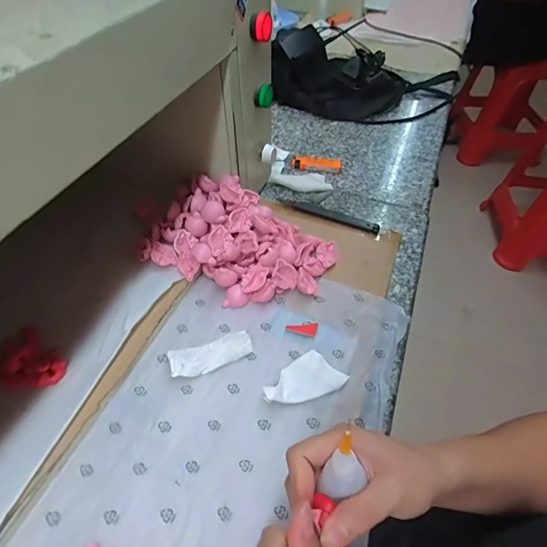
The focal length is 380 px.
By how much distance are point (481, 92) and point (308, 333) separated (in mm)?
2513

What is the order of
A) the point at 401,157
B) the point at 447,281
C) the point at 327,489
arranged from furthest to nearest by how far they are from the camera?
the point at 447,281
the point at 401,157
the point at 327,489

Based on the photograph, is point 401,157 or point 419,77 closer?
point 401,157

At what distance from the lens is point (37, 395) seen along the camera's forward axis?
1.164ft

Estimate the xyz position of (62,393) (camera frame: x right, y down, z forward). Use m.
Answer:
(-0.199, 0.113, 0.356)

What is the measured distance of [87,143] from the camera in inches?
9.55

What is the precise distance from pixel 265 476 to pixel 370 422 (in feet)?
0.36

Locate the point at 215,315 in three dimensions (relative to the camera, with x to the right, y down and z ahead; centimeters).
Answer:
(-6.6, 4.8, 43.3)

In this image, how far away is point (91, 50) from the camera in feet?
0.77

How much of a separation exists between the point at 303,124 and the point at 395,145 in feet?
0.58

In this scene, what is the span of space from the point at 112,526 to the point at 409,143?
704mm

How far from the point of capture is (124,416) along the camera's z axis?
1.160ft

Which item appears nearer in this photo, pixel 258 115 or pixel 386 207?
pixel 258 115

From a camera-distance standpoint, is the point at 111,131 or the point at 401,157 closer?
the point at 111,131

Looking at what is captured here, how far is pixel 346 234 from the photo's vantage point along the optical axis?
0.52 m

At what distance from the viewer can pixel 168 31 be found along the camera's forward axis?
276 millimetres

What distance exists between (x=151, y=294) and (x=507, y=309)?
5.755 feet

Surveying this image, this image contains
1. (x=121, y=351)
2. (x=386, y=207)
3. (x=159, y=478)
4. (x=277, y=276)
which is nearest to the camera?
(x=159, y=478)

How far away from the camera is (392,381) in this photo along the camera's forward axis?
389mm

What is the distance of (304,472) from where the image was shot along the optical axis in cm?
23.3

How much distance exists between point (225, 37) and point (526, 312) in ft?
6.04

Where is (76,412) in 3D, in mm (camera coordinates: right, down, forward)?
(-181, 127, 347)

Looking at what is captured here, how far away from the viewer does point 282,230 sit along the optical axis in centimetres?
49.3
